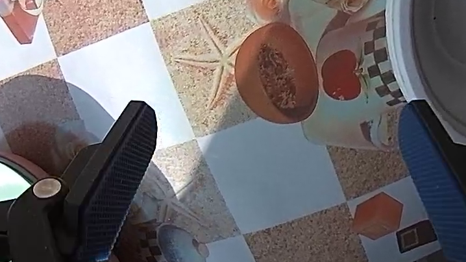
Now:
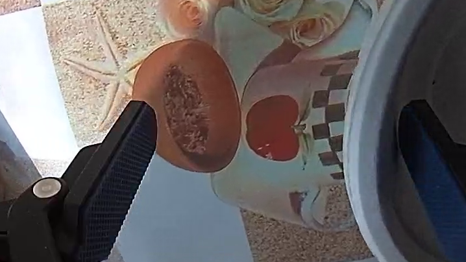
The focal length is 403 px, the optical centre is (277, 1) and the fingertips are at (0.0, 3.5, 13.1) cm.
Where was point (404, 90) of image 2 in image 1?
[417, 28]
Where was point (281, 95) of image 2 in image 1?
[342, 49]
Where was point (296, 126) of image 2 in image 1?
[356, 70]
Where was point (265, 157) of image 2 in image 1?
[338, 99]
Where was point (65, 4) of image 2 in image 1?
[171, 16]
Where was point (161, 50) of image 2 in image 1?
[253, 35]
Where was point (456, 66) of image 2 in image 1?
[447, 6]
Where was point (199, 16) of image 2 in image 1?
[277, 5]
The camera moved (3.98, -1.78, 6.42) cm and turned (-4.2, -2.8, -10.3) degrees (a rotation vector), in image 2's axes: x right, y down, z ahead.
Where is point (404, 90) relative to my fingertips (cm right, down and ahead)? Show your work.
Match in image 1: (417, 28)
Lens distortion: small
With the camera's turn undone = (417, 28) rotated by (4.2, 2.8, 10.3) degrees = (434, 25)
Disparity in y = 25 − 90 = -65 px
Pixels from centre = 25 − 1 = 24 px
Depth = (focal length × move down − pixels from centre × move ahead) ÷ disparity = (403 × (-1.78) − 24 × 6.42) ÷ (-65) = (-717.34 − 154.08) ÷ (-65) = -871.42 ÷ (-65) = 13.4 cm
Right of the camera ≈ 4.5 cm
Down from the camera ≈ 3.1 cm
Offset = (right, down, depth) − fingertips = (4.5, 3.1, 13.4) − (0.0, 3.5, 13.1) = (4.5, -0.4, 0.3) cm
If I closed now, would that point be between the fingertips? maybe
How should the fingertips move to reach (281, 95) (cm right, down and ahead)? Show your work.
Match in image 1: (342, 49)
Lens distortion: small
With the camera's turn undone = (342, 49) rotated by (4.2, 2.8, 10.3) degrees = (355, 32)
Disparity in x = 355 − 281 = 74 px
Pixels from centre = 355 − 277 = 78 px
Depth = (focal length × move right − pixels from centre × move ahead) ÷ disparity = (403 × 3.98 − 78 × 6.42) ÷ 74 = (1603.94 − 500.76) ÷ 74 = 1103.18 ÷ 74 = 14.9 cm
Right of the camera = (x − centre x) × depth ÷ focal length = (281 − 277) × 14.9 ÷ 403 = 0.1 cm
Down from the camera = (y − centre y) × depth ÷ focal length = (95 − 1) × 14.9 ÷ 403 = 3.5 cm
Offset = (right, down, depth) − fingertips = (0.1, 3.5, 14.9) − (0.0, 3.5, 13.1) = (0.1, 0.0, 1.8) cm
If I closed now, would that point be between the fingertips? no
